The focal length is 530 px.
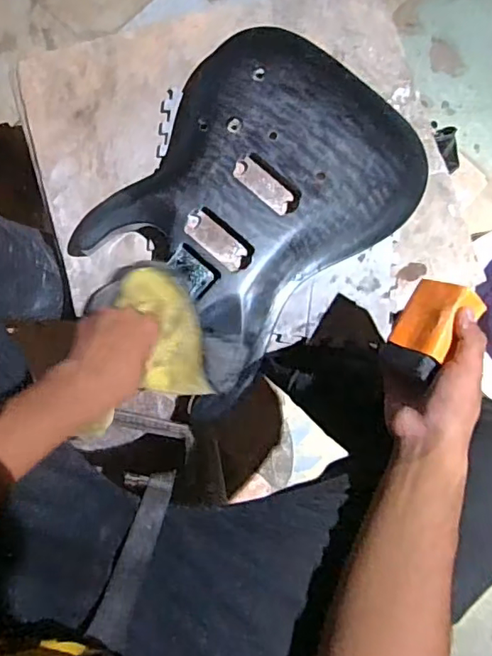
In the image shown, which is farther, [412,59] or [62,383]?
[412,59]

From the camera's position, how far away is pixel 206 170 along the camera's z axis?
587 mm

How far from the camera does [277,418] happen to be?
3.559 feet

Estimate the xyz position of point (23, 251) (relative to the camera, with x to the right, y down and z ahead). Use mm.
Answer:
(-253, -89, 560)

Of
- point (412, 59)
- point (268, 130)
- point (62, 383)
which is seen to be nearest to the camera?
point (62, 383)

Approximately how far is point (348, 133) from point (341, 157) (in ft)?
0.108

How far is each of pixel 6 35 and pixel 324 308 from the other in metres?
0.869

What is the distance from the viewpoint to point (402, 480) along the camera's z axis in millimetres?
475

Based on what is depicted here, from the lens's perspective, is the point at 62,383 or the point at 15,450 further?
the point at 62,383

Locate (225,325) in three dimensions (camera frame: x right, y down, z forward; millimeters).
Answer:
(-29, -9, 599)

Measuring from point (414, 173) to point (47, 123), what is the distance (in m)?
0.455

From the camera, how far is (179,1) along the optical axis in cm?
101.8

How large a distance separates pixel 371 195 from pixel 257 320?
19.9 cm

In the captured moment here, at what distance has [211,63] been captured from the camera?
593 mm

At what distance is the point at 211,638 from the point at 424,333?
310 millimetres

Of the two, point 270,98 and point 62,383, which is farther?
point 270,98

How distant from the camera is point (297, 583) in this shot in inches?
19.70

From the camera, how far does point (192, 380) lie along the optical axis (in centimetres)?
57.2

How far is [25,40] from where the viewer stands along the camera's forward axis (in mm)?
975

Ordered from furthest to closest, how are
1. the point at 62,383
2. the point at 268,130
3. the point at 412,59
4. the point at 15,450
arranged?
the point at 412,59
the point at 268,130
the point at 62,383
the point at 15,450

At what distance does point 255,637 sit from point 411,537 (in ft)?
0.498

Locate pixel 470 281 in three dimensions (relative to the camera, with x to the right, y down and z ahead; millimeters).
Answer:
(276, -69, 718)

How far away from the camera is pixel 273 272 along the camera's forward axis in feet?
2.003
